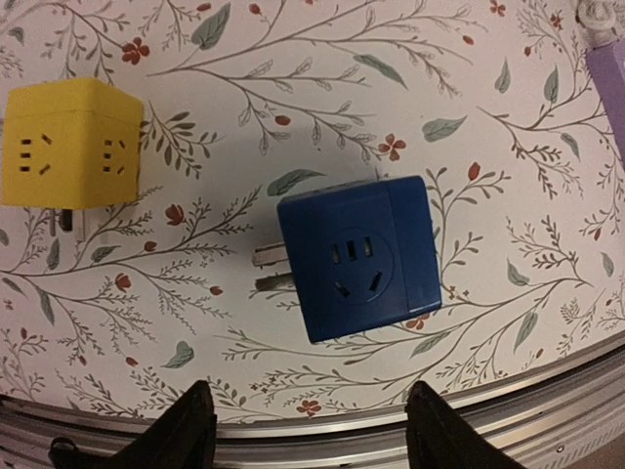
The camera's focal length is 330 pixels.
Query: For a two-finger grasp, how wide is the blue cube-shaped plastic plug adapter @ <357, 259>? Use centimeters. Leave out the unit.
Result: 5.7
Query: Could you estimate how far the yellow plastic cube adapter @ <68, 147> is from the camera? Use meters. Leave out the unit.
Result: 0.114
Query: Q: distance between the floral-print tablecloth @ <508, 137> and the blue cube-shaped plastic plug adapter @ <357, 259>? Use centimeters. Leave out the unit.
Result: 13.9
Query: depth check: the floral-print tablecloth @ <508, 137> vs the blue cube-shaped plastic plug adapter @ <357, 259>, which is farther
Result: floral-print tablecloth
